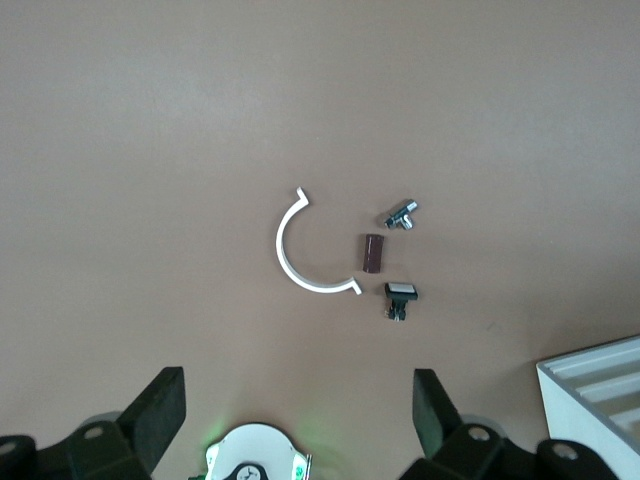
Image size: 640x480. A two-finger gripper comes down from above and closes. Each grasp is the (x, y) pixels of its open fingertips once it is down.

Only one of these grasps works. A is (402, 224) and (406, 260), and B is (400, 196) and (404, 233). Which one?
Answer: B

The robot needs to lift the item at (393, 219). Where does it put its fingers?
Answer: [[393, 203], [412, 231]]

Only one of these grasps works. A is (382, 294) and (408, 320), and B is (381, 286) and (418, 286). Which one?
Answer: B

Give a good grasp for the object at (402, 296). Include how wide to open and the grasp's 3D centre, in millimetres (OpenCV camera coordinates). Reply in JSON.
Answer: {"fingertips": [[376, 296], [422, 294]], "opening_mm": 79, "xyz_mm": [131, 87, 662]}

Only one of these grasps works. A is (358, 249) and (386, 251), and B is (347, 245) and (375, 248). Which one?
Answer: A

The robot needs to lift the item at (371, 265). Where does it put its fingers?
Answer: [[358, 251], [386, 253]]

